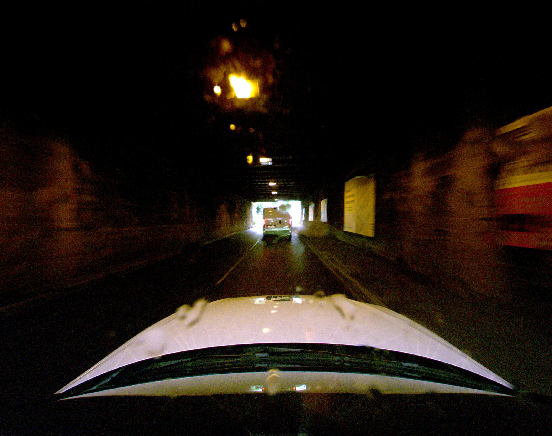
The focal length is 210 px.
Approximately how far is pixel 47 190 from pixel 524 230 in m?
8.80

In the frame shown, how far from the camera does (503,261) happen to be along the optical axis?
314 cm

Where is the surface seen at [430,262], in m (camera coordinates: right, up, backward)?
(3.40, -1.01, -4.67)

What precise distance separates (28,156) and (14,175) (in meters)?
0.53

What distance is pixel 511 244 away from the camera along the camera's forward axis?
3.03m

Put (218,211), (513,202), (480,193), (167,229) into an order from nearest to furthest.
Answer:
1. (513,202)
2. (480,193)
3. (167,229)
4. (218,211)

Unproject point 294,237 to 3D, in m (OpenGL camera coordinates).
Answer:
(1.05, -1.47, -15.22)

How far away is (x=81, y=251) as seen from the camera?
5341 millimetres

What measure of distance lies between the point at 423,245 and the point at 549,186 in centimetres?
255

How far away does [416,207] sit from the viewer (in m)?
5.19

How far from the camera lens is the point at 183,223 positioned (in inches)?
428

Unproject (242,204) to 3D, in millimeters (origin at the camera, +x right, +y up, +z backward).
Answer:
(-5104, 1661, -28022)

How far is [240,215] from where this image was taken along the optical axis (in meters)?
25.9

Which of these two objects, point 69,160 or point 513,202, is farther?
point 69,160

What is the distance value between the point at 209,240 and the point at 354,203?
8789 millimetres

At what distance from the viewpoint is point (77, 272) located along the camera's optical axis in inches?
205

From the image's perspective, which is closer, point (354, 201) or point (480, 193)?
point (480, 193)

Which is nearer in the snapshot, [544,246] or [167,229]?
[544,246]

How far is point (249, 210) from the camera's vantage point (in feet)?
110

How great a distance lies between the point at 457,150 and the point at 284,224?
34.0ft

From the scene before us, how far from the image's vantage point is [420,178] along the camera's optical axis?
16.7 ft

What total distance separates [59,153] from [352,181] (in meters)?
10.0

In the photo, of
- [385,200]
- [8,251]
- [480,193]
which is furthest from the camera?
[385,200]
